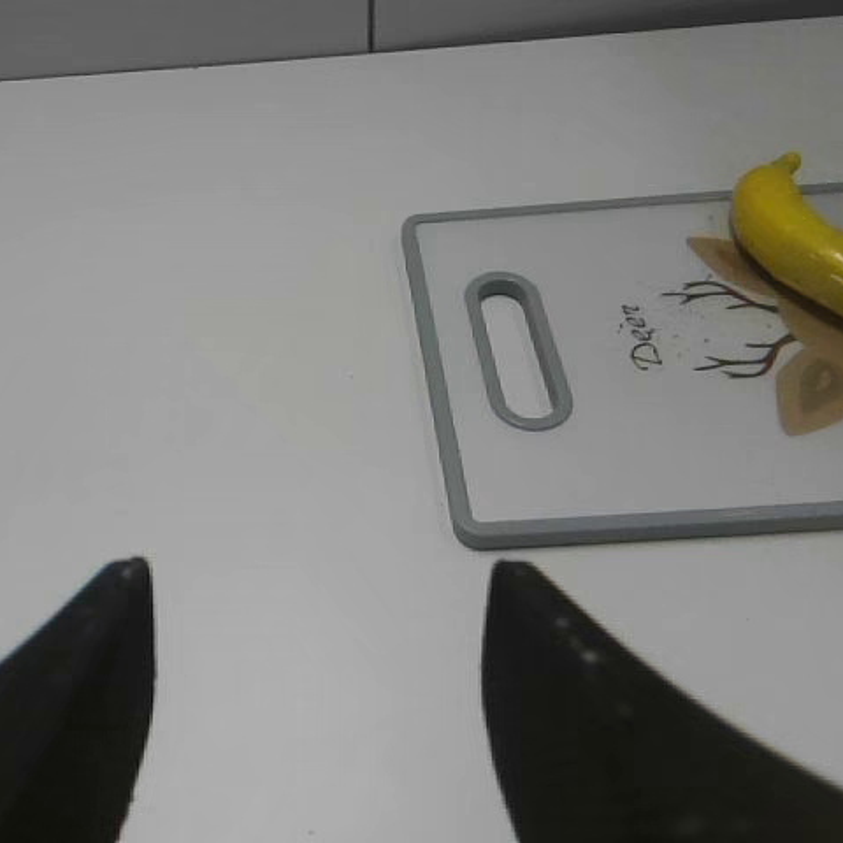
Is the cutting board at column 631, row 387 to the gripper's left or to its right?
(1) left (2) right

2

Distance from the jaw tips to the cutting board along the approach axis?
(1) 30 cm (2) 77 cm (3) 19 cm (4) 48 cm

1

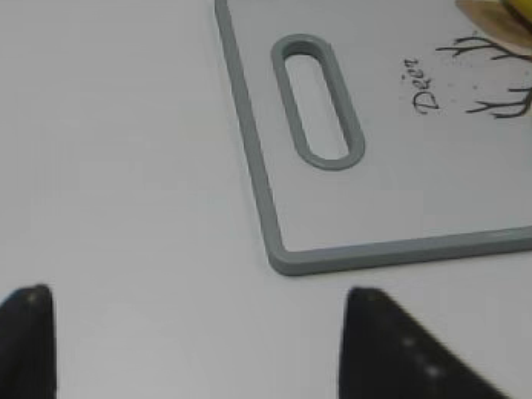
Is the cutting board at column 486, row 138 to the gripper's left or to its right?
(1) left (2) right

2

Distance from the jaw tips to the cutting board along the approach axis?
(1) 121 cm (2) 76 cm (3) 30 cm (4) 48 cm

3

